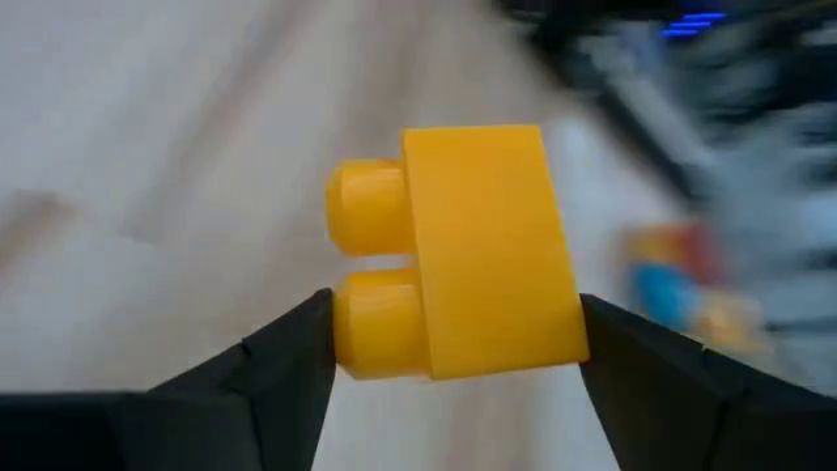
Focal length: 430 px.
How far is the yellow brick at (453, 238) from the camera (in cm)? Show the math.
Real size ≈ 6.2 cm
Edge pixels: (445, 128), (464, 378)
Size in pixels = √((464 - 445)² + (378 - 128)²) = 251 px
Depth = focal length × real size / size in pixels = 430 × 6.2 / 251 = 10.6 cm
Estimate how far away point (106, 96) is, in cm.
18.1
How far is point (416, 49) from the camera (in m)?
0.32
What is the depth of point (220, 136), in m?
0.21
